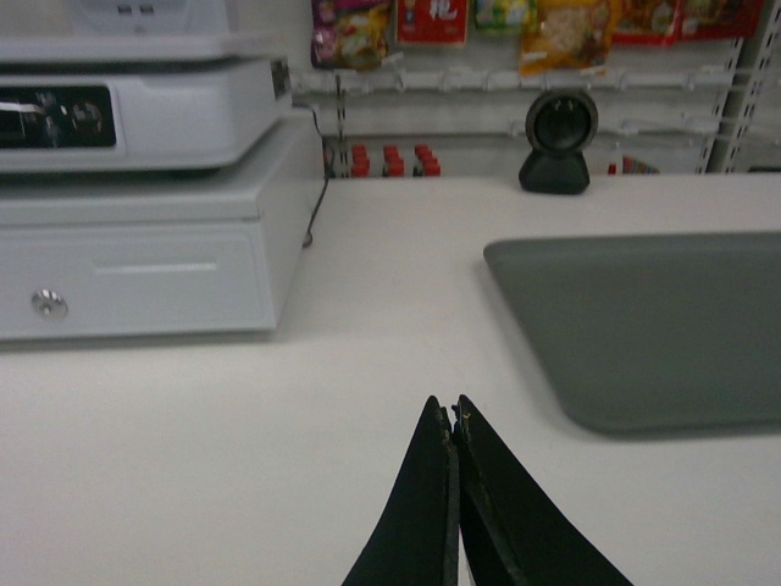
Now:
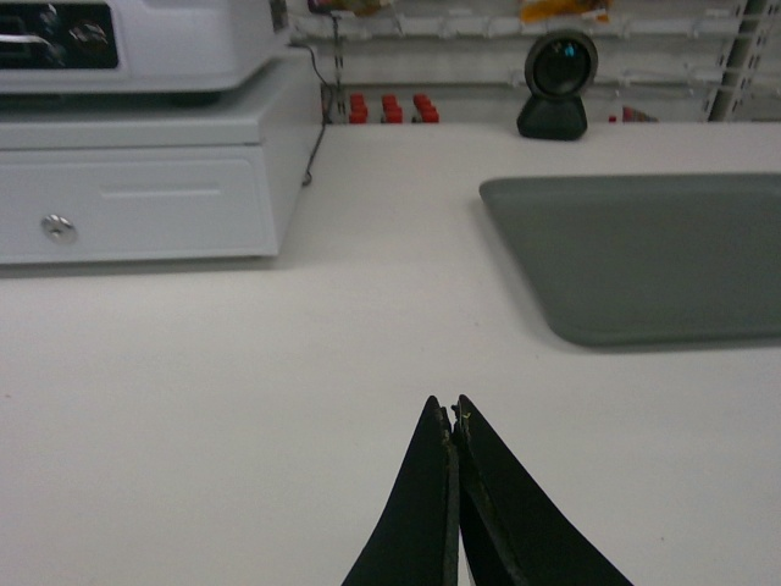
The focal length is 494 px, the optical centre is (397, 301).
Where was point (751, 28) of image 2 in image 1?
[744, 81]
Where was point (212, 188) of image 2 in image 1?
[209, 263]
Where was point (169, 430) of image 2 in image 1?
[152, 539]
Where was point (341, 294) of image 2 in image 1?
[341, 371]
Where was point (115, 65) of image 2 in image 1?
[112, 143]
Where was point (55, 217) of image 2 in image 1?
[46, 293]
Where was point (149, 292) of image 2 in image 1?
[140, 369]
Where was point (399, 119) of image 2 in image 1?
[401, 171]
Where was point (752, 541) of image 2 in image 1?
out of view
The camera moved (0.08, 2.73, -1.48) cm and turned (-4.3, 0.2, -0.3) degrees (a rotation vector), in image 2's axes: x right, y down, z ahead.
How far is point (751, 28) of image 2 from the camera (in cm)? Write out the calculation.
Match in image 1: (744, 81)
Lens distortion: small
Corrected for the turn = (744, 81) rotated by (4.3, -0.2, 0.3) degrees = (756, 37)
Parallax in y = 37 − 28 = 9 px, too small to triangulate
Depth by eye ≈ 114.0 cm
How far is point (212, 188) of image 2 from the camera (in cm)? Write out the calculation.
Match in image 1: (209, 263)
Lens distortion: small
Corrected for the turn = (209, 263) rotated by (4.3, -0.2, 0.3) degrees = (206, 224)
Parallax in y = 224 − 188 = 36 px
Pixels from centre = 224 − 301 = -77 px
Depth = (focal length × move down − pixels from centre × move ahead) / parallax = (494 × 2.73 − (-77) × (-1.48)) / 36 = (1348.62 − 113.96) / 36 = 1234.66 / 36 = 34.3 cm
